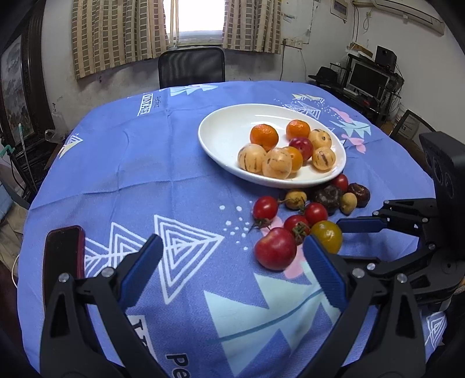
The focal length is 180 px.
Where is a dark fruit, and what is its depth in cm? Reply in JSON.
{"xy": [362, 193], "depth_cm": 21.2}
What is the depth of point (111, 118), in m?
0.38
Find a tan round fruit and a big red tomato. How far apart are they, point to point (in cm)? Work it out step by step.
Tan round fruit: at (276, 166), depth ≈ 19.7 cm
Big red tomato: at (275, 251), depth ≈ 14.7 cm
Difference across the image ≈ 8.1 cm
Depth difference = 19.7 - 14.7 = 5.0 cm
Straight-line distance = sqrt(difference across the image^2 + depth difference^2) = sqrt(8.1^2 + 5.0^2) = 9.5 cm
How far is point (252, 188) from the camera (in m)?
0.24
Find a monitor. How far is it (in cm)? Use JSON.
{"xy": [365, 79], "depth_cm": 113.4}
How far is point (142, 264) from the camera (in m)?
0.08
